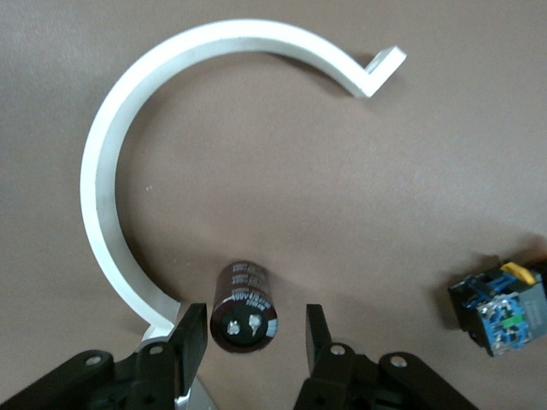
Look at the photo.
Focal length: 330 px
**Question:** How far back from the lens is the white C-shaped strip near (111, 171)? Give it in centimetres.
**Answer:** Maybe 15.7 centimetres.

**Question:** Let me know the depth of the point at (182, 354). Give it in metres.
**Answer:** Roughly 0.122 metres.

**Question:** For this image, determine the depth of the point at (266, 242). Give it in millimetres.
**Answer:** It's 184 millimetres away.

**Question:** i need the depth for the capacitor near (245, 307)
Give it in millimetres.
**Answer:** Estimated at 140 millimetres.

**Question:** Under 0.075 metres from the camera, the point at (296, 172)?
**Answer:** no

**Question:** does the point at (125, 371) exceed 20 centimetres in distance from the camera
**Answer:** no

